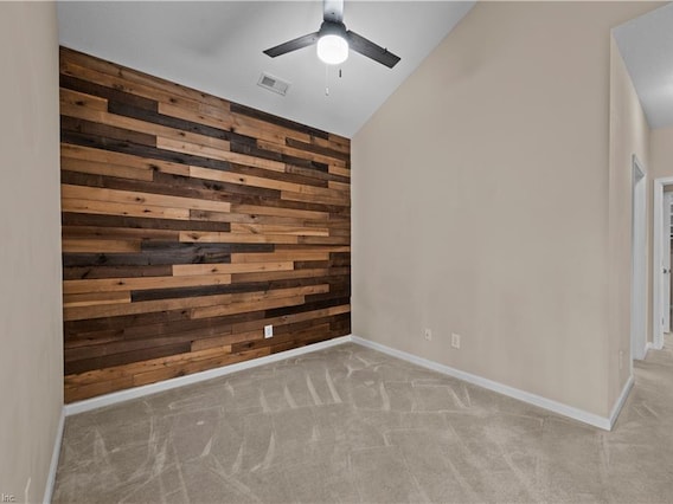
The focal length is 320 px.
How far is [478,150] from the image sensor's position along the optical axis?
9.32ft

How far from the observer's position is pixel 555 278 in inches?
93.9

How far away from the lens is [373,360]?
11.7ft

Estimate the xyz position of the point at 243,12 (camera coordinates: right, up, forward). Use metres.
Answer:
(-0.71, 1.85, 2.52)

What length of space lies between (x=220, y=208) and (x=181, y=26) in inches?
57.7

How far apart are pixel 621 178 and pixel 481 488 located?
2.33 m

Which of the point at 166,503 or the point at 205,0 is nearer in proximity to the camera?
the point at 166,503

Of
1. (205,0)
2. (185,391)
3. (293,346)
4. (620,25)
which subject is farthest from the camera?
(293,346)

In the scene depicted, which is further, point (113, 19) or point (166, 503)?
point (113, 19)

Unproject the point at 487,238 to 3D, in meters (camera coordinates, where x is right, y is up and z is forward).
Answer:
(1.34, 0.12, 2.78)

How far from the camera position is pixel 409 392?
276 centimetres

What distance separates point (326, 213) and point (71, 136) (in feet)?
7.97

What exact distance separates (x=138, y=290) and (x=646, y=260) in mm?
5155

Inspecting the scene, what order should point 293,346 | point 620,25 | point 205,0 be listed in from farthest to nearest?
point 293,346 → point 205,0 → point 620,25

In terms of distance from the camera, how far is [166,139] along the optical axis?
2923 millimetres

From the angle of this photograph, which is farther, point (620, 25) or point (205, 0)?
point (205, 0)

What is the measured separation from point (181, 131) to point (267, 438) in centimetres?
264

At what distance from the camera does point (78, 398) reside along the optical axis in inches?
102

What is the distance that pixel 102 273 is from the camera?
2.65 meters

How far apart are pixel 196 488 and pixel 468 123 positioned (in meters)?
3.35

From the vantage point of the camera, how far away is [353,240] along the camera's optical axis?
4.26 m

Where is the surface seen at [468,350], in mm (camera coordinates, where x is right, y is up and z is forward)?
(1239, -920, 2937)

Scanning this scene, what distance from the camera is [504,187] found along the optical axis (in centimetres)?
266
